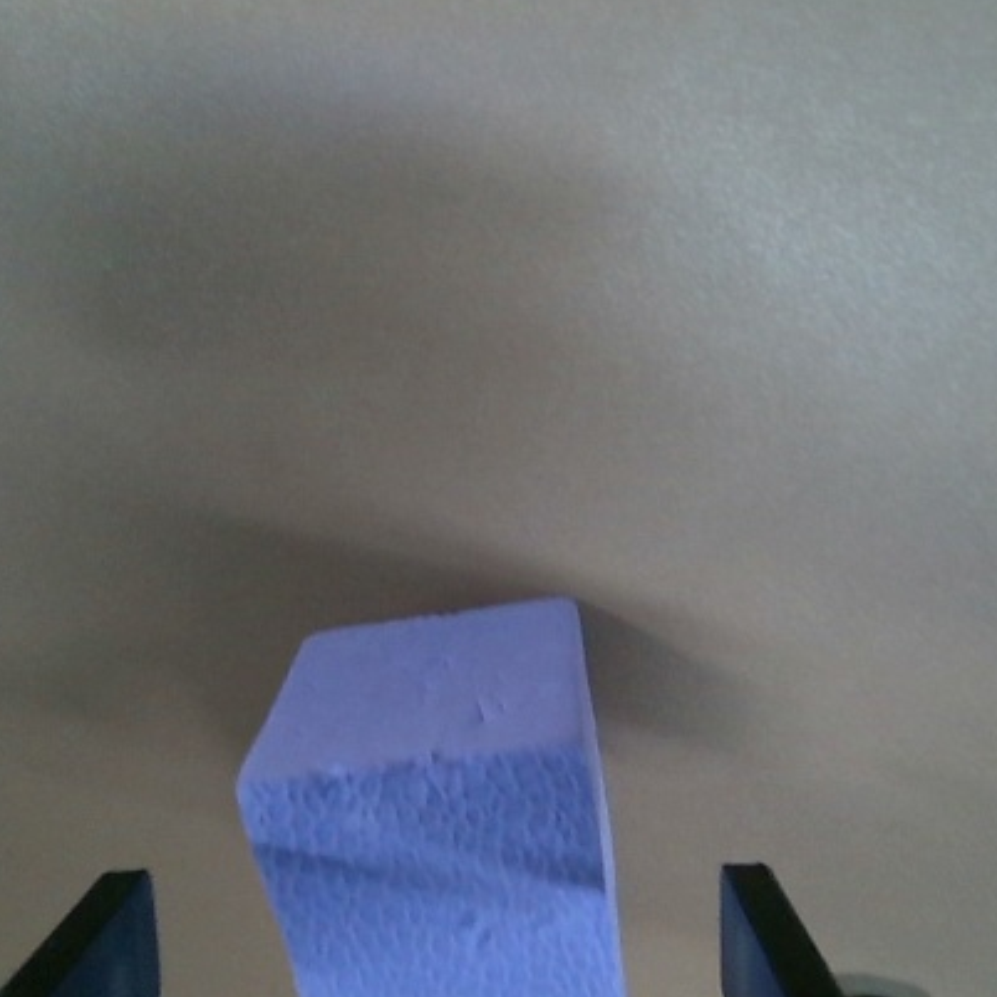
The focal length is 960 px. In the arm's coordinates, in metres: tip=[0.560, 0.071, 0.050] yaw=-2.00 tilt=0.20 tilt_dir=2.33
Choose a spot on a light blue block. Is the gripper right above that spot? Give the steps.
Light blue block: at (425, 804)
Where the gripper would land: (441, 879)
Gap right in the picture ≈ -0.001 m
Gap up in the picture ≈ 0.021 m
Picture right, in the arm's axes = (cos(yaw), sin(yaw)) = (cos(-2.00), sin(-2.00)) = (-0.416, -0.909)
Picture up, in the arm's axes = (-sin(yaw), cos(yaw)) = (0.909, -0.416)
Move = gap right * picture right + gap up * picture up = -0.001 * (-0.416, -0.909) + 0.021 * (0.909, -0.416) = (0.020, -0.008) m
New position = tip + move = (0.560, 0.071) + (0.020, -0.008) = (0.580, 0.063) m
Distance to move = sqrt(0.020^2 + (-0.008)^2) = 0.022 m
Lined up (within 0.02 m)? 0.022 >= 0.02, so no
